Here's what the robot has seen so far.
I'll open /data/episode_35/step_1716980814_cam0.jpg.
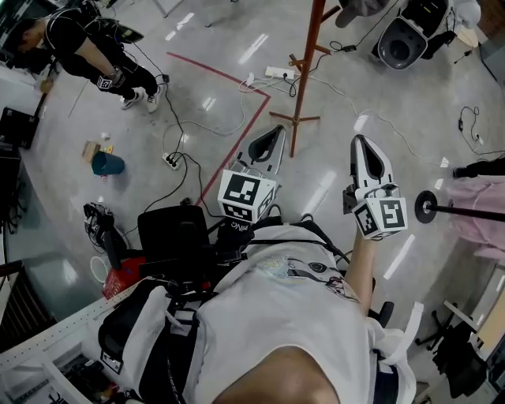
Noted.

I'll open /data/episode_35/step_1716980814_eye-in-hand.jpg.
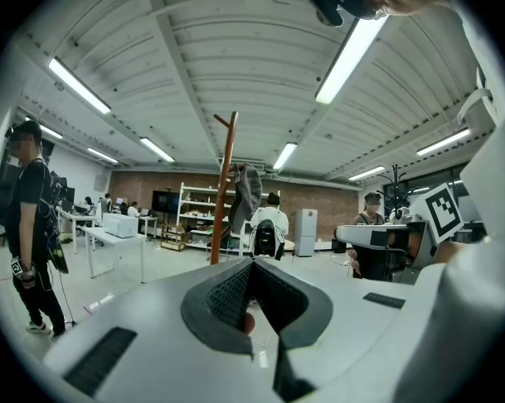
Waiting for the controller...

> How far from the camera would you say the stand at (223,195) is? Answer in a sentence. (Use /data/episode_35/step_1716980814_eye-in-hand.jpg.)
The camera is separated from the stand at (223,195) by 0.45 meters.
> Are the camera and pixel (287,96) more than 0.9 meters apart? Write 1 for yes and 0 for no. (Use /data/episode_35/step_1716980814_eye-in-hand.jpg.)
1
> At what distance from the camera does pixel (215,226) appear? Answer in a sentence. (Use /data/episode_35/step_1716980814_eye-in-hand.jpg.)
The distance between the camera and pixel (215,226) comes out to 0.45 meters.
